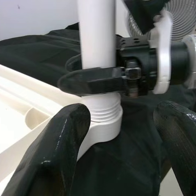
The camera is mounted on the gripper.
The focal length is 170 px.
- In terms of distance to the camera, which is greater: pixel [193, 186] or pixel [165, 18]?
= pixel [165, 18]
- In terms of distance to the camera, which is greater: pixel [183, 131] or pixel [124, 87]?
= pixel [124, 87]
- In terms of distance to the camera, which is greater: pixel [86, 78] or pixel [73, 60]?
= pixel [73, 60]
